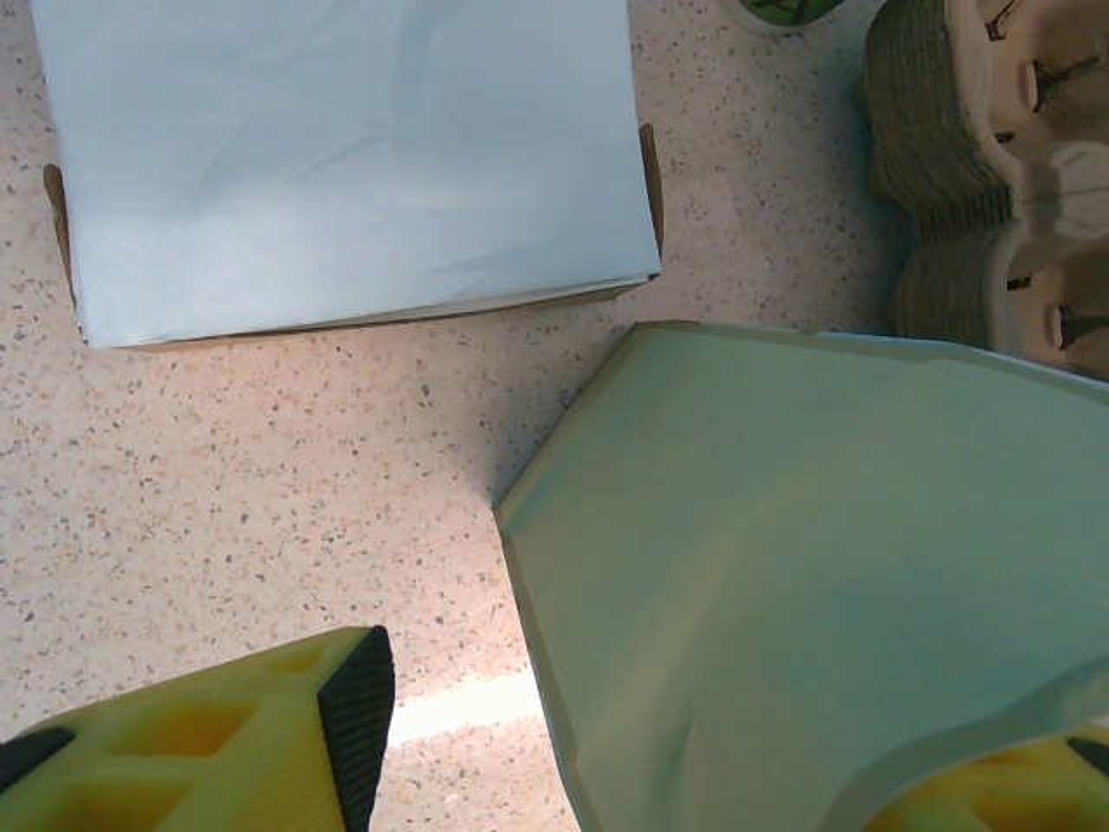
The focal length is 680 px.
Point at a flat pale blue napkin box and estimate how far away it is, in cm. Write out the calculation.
Location: (347, 156)
Endpoints: (62, 175), (636, 118)
Span in pixels = √((636 − 62)² + (175 − 118)²) = 577 px
True span ≈ 19.9 cm
Distance from the camera = focal length × true span / span in pixels = 680 × 19.9 / 577 = 23.5 cm
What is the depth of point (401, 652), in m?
0.305
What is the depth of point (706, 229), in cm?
32.6
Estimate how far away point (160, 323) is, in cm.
22.5
